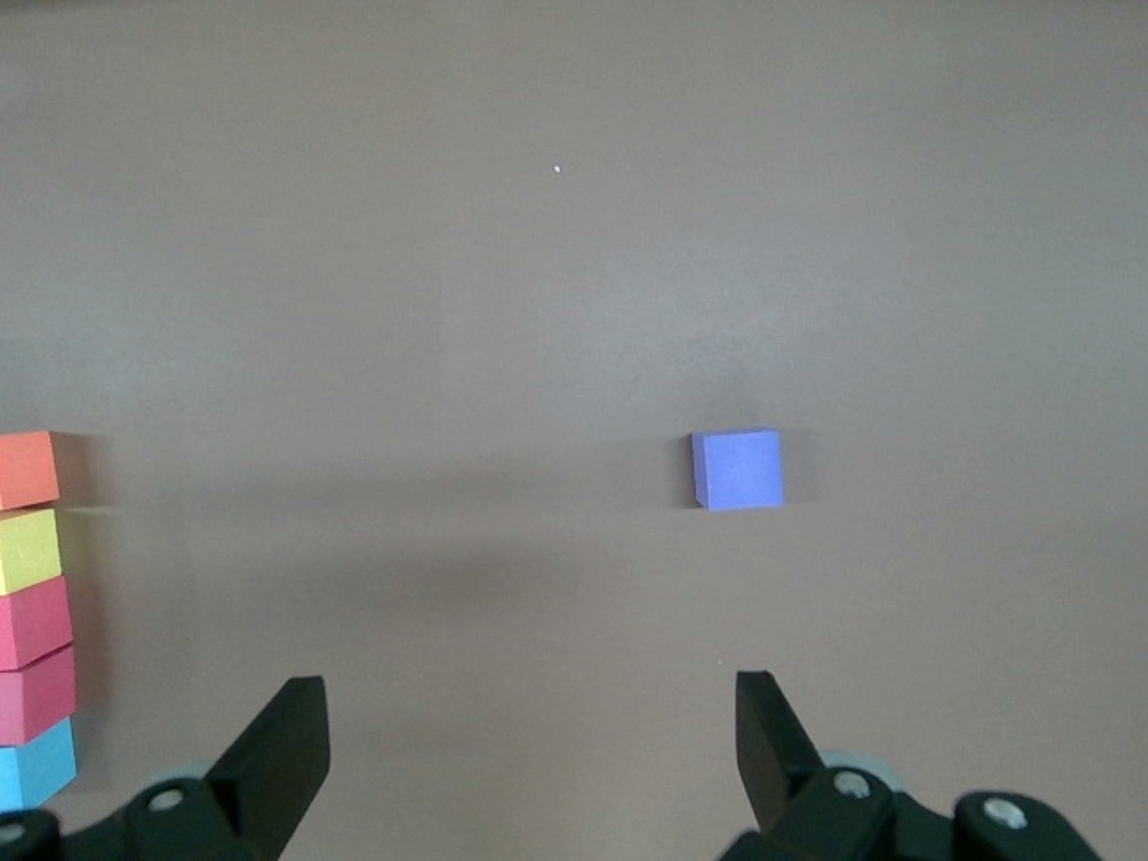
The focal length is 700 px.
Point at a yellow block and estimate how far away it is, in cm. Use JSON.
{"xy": [29, 546], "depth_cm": 57.3}
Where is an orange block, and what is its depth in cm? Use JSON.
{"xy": [29, 483], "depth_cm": 57.1}
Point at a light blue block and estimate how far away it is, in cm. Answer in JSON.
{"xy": [736, 461], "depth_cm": 55.0}
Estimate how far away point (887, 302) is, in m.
0.599
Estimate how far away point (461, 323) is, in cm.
59.7
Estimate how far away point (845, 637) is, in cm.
61.7
